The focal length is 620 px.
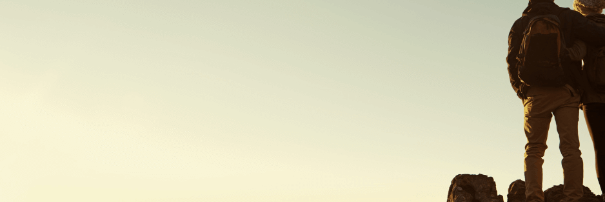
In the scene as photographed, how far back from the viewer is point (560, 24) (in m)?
6.94

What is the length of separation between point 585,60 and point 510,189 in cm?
217

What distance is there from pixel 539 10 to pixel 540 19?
262mm

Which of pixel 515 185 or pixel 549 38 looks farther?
pixel 515 185

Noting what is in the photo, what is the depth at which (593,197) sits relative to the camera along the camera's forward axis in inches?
298

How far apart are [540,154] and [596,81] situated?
969 mm

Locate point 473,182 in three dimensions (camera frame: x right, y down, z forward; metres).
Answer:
(2.24, 1.07, 8.42)

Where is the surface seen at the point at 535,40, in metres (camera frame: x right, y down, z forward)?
(2.52, -0.67, 6.94)

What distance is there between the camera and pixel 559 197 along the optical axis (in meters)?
7.58

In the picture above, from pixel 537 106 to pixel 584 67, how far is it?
67 centimetres

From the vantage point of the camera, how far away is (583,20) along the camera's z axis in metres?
6.90

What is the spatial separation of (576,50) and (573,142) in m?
1.01

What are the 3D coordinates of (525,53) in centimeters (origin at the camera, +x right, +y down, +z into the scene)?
(243, -52, 698)

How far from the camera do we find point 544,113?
6982mm

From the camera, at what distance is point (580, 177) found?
23.0 feet

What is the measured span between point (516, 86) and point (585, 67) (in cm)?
73

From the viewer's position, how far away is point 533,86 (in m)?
7.01

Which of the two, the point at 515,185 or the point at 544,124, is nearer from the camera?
the point at 544,124

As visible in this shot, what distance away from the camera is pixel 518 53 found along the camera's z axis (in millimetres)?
7199

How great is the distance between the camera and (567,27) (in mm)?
6955
